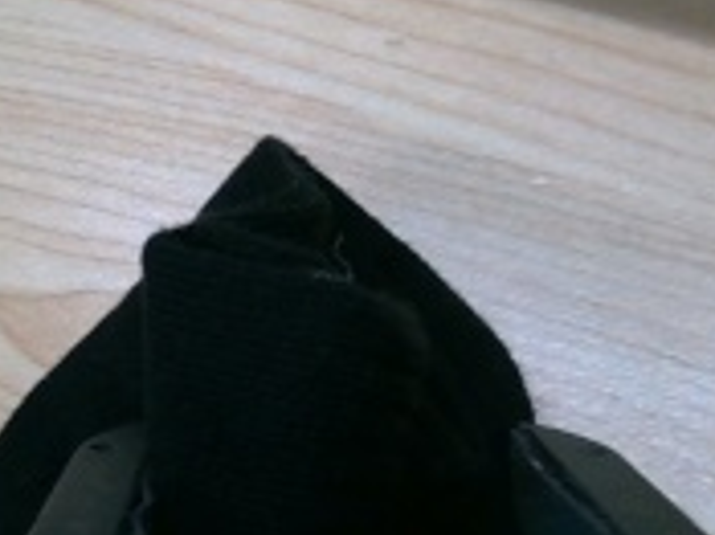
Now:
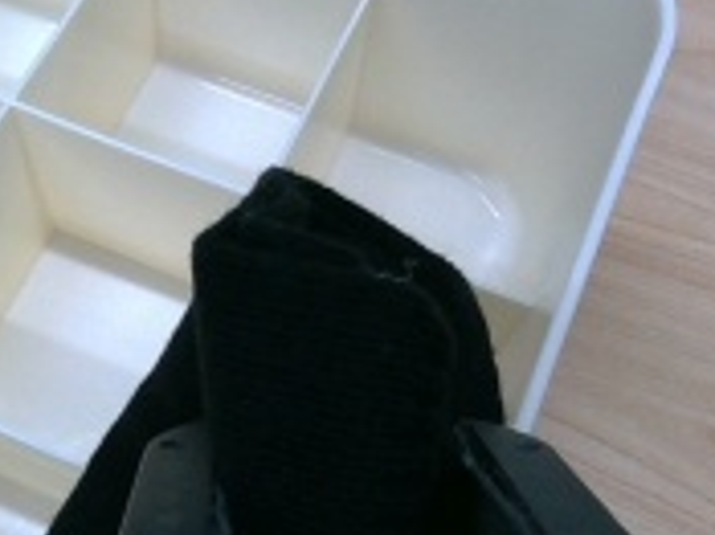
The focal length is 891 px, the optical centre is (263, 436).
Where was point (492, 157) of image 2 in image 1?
out of view
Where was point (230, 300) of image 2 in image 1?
on the gripper
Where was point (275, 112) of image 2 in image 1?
out of view
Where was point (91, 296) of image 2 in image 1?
out of view
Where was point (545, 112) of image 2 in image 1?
out of view
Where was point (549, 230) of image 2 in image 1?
out of view
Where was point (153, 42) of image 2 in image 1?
out of view
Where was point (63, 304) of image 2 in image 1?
out of view
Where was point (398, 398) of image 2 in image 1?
on the gripper
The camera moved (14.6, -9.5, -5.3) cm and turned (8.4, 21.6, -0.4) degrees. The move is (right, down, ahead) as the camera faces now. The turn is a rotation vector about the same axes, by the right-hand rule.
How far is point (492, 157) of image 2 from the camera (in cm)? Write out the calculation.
In image 1: out of view, so can't triangulate
Depth ≈ 22.3 cm
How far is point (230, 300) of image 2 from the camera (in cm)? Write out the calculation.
In image 1: it moves with the camera, so can't triangulate
Depth ≈ 8.3 cm
